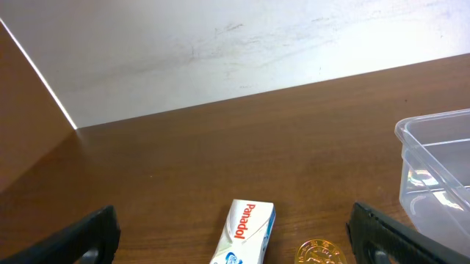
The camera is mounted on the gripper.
1. Any box in view? (Y/N)
Y.
